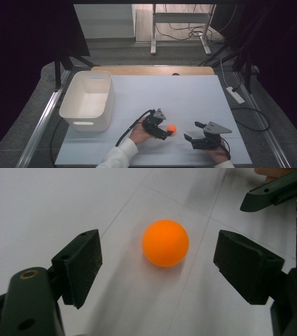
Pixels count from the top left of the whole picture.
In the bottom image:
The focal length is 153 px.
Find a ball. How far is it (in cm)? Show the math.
Position in the image: (165, 243)
Edges: (141, 243), (188, 243)
Apparent size = 188 - 141 = 47 px
Actual size ≈ 3.8 cm
Depth = focal length * actual size / apparent size = 153 * 3.8 / 47 = 12.4 cm
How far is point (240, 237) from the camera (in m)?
0.091
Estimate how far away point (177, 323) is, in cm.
12.6
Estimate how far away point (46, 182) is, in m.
0.165
